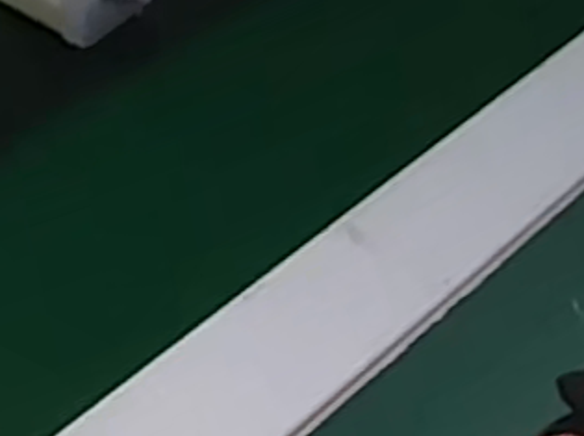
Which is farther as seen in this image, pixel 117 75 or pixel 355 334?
pixel 117 75

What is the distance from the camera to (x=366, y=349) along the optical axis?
1.130 ft

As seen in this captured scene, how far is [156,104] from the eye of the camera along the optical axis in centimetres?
42.1

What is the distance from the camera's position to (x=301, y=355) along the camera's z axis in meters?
0.367

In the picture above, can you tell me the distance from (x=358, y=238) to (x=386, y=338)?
0.032 meters

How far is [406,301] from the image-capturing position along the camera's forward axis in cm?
33.9

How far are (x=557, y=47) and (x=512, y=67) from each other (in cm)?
2.5

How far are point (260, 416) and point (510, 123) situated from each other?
0.396 ft

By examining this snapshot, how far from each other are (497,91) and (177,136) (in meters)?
0.106

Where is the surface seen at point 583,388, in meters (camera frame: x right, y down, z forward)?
(0.060, 0.036, 0.264)

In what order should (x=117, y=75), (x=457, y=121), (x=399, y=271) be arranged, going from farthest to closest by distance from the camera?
(x=117, y=75) → (x=457, y=121) → (x=399, y=271)

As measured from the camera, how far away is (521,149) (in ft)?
1.277

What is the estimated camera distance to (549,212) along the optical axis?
1.223ft

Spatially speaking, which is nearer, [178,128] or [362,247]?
[362,247]

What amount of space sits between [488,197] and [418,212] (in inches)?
0.89

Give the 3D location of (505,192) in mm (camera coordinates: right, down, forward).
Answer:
(63, -8, 373)

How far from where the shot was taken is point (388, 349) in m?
0.337

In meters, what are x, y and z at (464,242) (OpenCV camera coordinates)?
(0.049, 0.007, 0.358)

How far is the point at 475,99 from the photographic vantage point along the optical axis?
402 millimetres

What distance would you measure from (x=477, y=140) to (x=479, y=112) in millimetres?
14

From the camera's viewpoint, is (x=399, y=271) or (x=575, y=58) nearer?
(x=399, y=271)

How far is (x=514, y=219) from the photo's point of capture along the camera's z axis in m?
0.367

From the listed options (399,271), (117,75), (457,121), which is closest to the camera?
(399,271)
